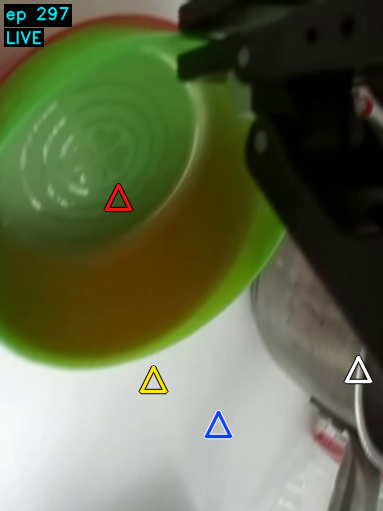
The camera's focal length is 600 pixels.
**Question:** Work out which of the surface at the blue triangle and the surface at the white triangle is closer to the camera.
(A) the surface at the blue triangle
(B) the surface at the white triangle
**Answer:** B

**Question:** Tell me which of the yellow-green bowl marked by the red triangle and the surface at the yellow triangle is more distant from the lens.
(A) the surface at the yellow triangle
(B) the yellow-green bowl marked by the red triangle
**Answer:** A

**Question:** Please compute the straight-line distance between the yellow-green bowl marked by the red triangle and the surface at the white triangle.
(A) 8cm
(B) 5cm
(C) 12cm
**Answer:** C

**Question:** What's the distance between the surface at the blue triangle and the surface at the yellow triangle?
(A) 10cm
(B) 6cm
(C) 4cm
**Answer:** B

